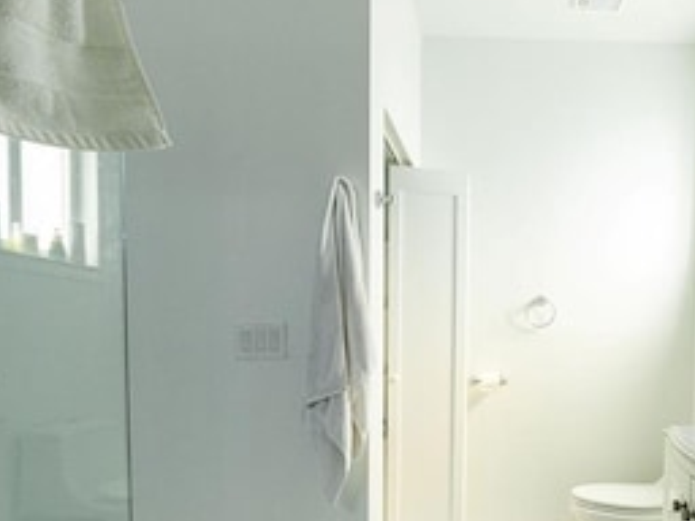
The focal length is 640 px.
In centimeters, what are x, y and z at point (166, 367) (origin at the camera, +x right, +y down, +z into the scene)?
(-53, 36, 219)

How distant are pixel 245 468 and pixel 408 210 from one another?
1.28 metres

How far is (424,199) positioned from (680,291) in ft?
4.32

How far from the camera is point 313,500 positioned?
202 cm

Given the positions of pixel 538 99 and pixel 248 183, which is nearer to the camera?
pixel 248 183

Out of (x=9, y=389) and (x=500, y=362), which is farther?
(x=500, y=362)

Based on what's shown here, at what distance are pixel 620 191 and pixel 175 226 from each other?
1994 mm

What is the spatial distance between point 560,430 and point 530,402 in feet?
0.66

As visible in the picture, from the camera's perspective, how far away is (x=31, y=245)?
1.39m

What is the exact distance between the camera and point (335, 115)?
2162 mm

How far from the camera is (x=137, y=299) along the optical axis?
88.0 inches

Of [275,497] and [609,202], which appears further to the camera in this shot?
[609,202]

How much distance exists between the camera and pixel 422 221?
111 inches

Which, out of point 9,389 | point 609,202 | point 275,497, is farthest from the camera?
point 609,202

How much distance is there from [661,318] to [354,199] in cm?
171

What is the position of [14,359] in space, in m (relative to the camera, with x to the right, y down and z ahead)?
(-0.57, 0.20, 1.34)

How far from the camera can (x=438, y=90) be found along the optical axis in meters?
3.27

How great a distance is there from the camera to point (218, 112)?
2240 mm

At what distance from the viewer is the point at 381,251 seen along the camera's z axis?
2585 mm

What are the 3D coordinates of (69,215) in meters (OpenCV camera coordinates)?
(-0.48, -0.06, 1.40)

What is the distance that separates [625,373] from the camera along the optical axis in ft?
9.34

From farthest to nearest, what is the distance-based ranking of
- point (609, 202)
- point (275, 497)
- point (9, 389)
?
point (609, 202) > point (275, 497) > point (9, 389)

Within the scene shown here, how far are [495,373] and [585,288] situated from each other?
0.60 metres
